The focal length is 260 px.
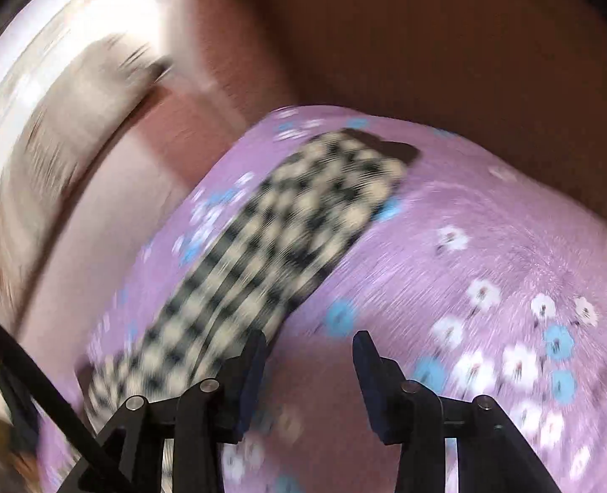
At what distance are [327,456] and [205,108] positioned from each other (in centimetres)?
46.1

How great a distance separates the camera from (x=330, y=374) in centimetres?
14.6

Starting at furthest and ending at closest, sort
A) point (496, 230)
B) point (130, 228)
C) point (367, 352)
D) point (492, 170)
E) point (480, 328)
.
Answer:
1. point (130, 228)
2. point (492, 170)
3. point (496, 230)
4. point (480, 328)
5. point (367, 352)

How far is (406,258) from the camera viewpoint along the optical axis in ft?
0.535

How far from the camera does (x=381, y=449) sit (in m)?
0.107

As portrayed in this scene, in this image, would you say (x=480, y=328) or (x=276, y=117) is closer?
(x=480, y=328)

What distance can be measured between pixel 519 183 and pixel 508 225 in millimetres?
47

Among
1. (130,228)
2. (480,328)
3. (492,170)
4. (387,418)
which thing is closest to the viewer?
(387,418)

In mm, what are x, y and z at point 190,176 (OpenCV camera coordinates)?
(-178, -114, 374)

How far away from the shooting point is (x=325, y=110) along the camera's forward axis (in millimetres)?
319

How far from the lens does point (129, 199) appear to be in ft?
1.097

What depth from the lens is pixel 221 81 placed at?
0.330 m

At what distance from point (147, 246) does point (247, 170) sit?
8.53 inches

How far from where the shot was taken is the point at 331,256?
0.182 metres

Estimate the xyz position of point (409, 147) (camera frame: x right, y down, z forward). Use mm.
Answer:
(97, -94, 214)

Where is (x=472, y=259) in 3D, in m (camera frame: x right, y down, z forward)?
(0.108, 0.006, 0.140)

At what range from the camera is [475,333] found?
0.118 m

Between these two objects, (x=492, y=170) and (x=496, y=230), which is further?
(x=492, y=170)

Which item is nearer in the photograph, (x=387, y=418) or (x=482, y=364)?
(x=387, y=418)

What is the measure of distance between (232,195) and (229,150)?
0.135 meters

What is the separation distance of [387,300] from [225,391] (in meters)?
0.116

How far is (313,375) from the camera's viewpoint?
15.0 centimetres

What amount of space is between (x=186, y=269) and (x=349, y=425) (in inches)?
9.13
